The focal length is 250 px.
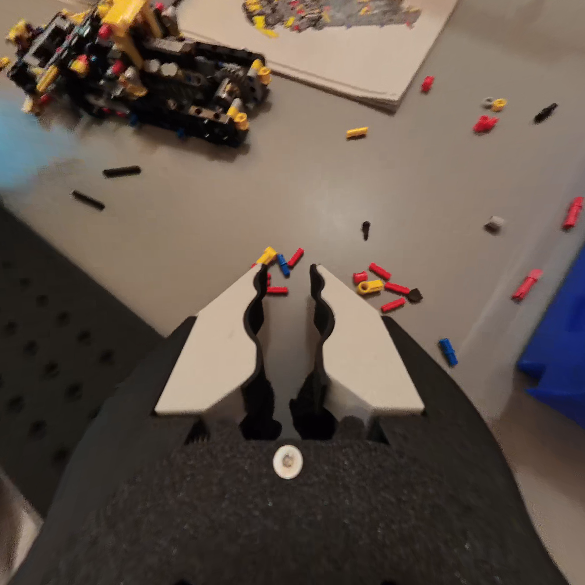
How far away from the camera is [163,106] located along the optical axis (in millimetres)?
193

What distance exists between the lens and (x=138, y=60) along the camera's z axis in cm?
18.5

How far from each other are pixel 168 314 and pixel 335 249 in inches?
5.07

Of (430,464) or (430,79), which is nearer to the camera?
(430,464)

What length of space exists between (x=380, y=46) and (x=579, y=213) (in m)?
0.209

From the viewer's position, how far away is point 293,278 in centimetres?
17.4

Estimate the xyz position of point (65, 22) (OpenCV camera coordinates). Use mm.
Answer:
(-210, -250, 228)

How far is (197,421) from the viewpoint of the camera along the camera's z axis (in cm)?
6.1

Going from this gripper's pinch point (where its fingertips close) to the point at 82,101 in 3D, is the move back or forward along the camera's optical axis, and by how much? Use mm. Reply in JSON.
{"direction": "forward", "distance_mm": 62}

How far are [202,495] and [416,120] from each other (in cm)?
26.2

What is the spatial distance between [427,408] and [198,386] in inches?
2.41

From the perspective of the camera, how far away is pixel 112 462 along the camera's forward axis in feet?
0.174

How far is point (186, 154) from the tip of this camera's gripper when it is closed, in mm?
149

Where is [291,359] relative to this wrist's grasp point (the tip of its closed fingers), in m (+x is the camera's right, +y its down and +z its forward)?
(0.000, 0.059, 0.008)

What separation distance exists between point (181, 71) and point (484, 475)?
27.9 centimetres

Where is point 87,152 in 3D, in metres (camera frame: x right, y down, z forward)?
(-0.184, -0.126, 0.221)

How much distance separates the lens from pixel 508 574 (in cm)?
3.7

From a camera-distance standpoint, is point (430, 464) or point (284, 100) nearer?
point (430, 464)

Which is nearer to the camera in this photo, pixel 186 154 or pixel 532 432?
pixel 532 432

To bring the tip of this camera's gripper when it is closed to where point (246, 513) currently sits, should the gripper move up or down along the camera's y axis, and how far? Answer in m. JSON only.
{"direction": "down", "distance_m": 0.054}

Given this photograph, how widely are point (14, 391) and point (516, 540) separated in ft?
0.741

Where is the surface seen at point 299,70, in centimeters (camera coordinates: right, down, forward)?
(0.6, -19.9, 22.0)

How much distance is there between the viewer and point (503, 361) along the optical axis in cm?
14.9

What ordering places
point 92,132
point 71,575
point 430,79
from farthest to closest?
point 92,132 → point 430,79 → point 71,575

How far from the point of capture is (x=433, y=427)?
59 millimetres

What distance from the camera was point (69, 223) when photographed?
7.99 inches

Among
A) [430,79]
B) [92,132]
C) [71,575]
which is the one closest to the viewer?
[71,575]
